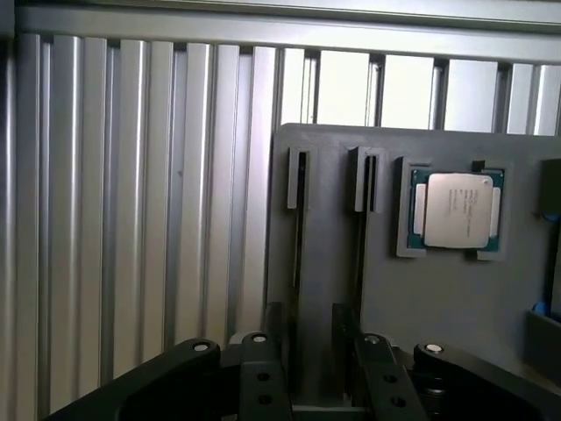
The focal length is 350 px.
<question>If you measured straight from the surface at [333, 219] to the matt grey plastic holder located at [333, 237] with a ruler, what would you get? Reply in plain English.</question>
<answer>Roughly 1.1 cm in a straight line.</answer>
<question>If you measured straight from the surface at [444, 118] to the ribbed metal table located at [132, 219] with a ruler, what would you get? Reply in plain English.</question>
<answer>Roughly 20.2 cm in a straight line.</answer>
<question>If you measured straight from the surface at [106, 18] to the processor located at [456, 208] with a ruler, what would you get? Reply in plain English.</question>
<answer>Roughly 23.3 cm in a straight line.</answer>
